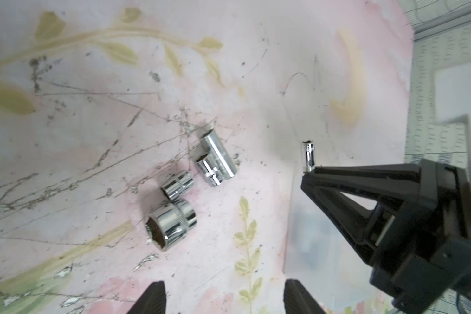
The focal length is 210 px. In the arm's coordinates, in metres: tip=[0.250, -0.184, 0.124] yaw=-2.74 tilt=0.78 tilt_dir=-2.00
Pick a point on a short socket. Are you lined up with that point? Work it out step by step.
Short socket: pixel (168, 224)
Spot straight below the gripper: (158, 244)
Error right in the picture ≈ 0.004 m
Error up in the picture ≈ 0.017 m
Picture right, in the arm's axes = (cos(yaw), sin(yaw)) = (cos(-2.74), sin(-2.74)) = (-0.920, -0.391)
Picture up, in the arm's axes = (-sin(yaw), cos(yaw)) = (0.391, -0.920)
Move = error right × picture right + error up × picture up = 0.004 × (-0.920, -0.391) + 0.017 × (0.391, -0.920) = (0.003, -0.017) m
Target = tip + move = (0.250, -0.184) + (0.003, -0.017) = (0.253, -0.201) m
Distance to move = √(0.003² + (-0.017)²) = 0.017 m
Lined up (within 0.02 m)? 0.017 < 0.02, so yes
